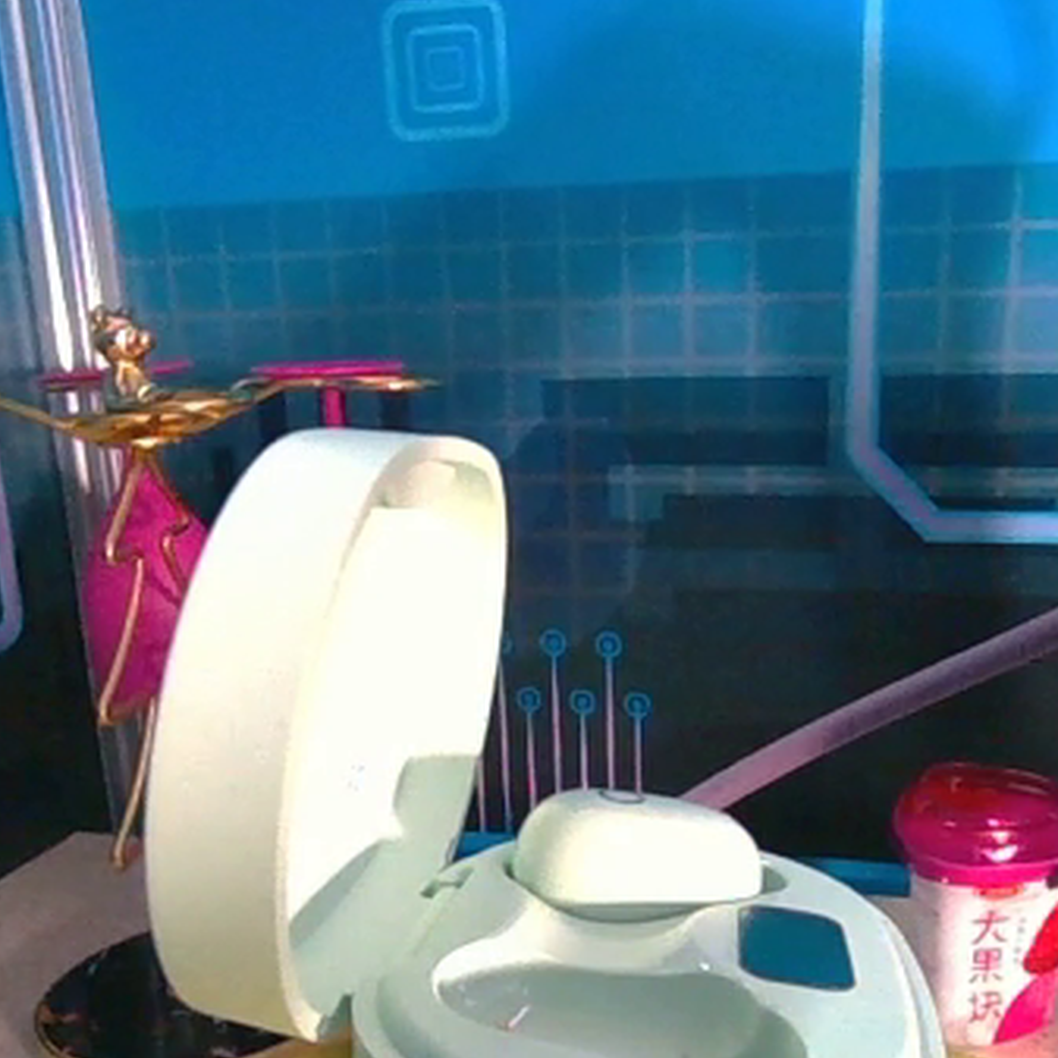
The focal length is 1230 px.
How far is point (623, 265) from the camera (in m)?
0.72
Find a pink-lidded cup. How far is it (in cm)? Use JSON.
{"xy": [999, 842], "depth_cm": 52.5}
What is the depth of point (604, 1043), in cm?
7.8
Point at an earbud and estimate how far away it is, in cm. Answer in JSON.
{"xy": [604, 852], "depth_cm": 9.6}
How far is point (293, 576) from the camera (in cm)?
6.5
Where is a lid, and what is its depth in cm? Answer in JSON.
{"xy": [302, 645], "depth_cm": 6.3}
